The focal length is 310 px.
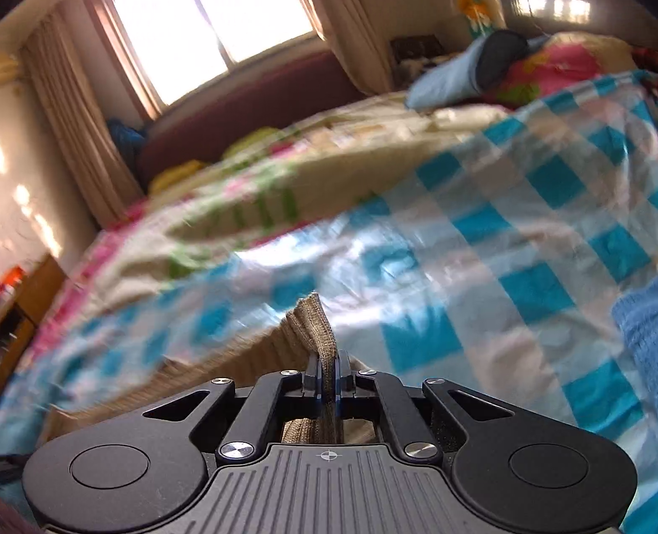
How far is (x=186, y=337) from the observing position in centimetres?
35.8

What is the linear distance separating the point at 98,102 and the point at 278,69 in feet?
4.741

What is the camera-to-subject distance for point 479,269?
0.853ft

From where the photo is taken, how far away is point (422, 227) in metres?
0.340

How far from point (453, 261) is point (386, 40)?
178.7cm

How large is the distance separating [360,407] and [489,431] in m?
0.041

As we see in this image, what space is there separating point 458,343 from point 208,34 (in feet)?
7.891

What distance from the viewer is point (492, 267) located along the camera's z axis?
10.05 inches

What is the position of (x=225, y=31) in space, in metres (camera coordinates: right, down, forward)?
(-0.714, -1.643, 1.632)

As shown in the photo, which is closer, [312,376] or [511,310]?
[312,376]

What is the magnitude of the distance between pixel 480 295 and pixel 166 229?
26.26 inches

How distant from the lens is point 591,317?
180 mm

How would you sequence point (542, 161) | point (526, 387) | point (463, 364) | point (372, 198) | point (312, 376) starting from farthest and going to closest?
point (372, 198), point (542, 161), point (463, 364), point (526, 387), point (312, 376)

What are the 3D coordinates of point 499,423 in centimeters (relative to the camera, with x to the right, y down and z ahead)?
(4.1, 3.7, 6.0)

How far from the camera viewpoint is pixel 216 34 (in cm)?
162.7

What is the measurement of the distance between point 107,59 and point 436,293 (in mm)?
2629

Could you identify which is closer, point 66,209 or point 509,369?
point 509,369

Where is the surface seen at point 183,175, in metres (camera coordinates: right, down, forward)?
(-0.875, -0.557, 1.694)

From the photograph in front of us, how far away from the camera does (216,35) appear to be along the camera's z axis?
5.338 feet

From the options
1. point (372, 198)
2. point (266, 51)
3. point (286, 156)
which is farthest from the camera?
point (266, 51)

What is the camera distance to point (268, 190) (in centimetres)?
52.0

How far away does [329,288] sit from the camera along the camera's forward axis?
1.086 ft

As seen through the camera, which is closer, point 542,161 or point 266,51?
point 542,161
